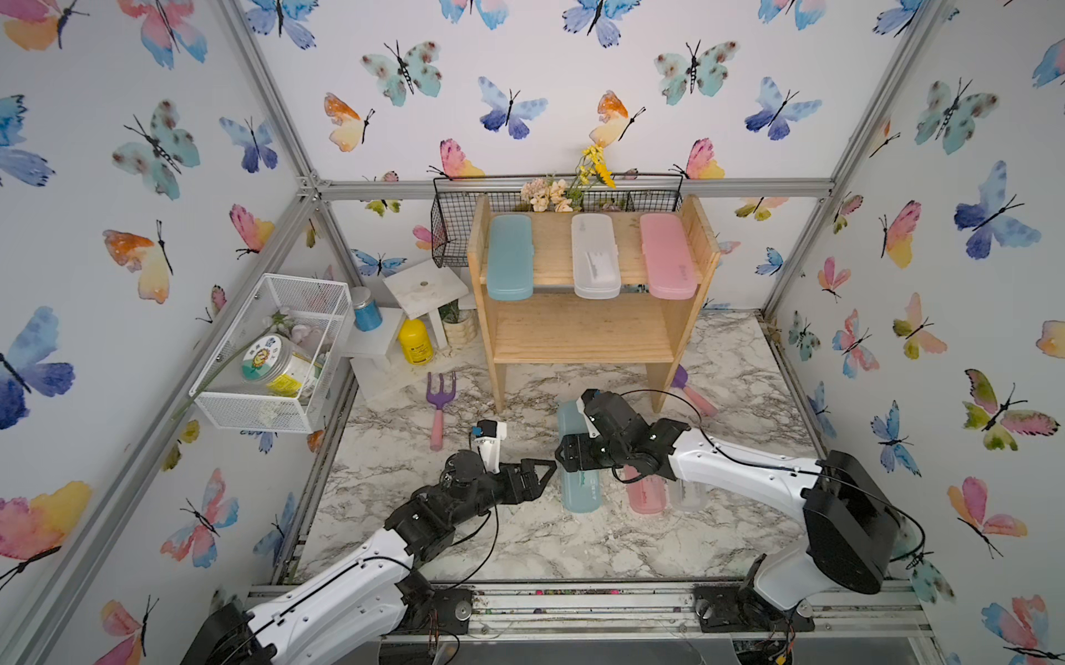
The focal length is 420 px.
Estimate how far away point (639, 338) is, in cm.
89.4
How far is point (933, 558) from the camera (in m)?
0.745
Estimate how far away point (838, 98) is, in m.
0.833
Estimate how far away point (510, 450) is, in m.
0.959
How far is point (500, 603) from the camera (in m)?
0.767
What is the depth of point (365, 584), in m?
0.510
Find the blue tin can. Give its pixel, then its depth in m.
(368, 315), 0.951 m
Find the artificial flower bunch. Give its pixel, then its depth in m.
(550, 194), 0.825 m
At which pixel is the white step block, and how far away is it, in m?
(379, 373), 1.080 m
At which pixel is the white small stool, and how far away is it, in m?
(423, 287), 0.970 m
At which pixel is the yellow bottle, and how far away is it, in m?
(417, 344), 1.037 m
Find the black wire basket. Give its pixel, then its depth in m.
(451, 211), 0.978 m
